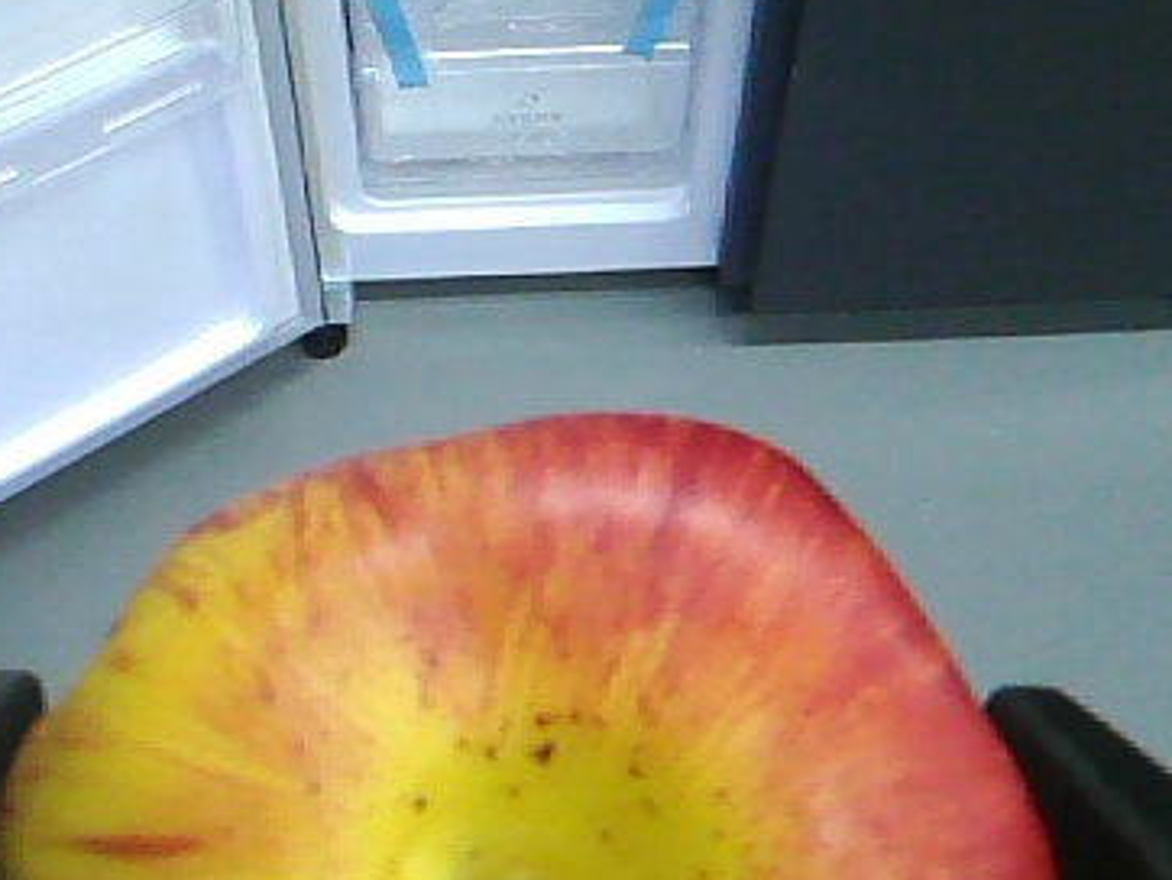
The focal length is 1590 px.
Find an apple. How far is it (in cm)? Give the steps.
Position in the image: (519, 833)
Endpoints: (1, 818), (1034, 818)
Size in pixels = 1034 - 1 = 1033 px
True size ≈ 6.4 cm
Depth = focal length × true size / size in pixels = 1590 × 6.4 / 1033 = 9.9 cm
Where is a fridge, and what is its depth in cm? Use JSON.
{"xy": [105, 17], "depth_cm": 104.7}
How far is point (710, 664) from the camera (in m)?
0.101
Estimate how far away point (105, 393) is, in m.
1.292
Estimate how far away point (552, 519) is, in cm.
10.5
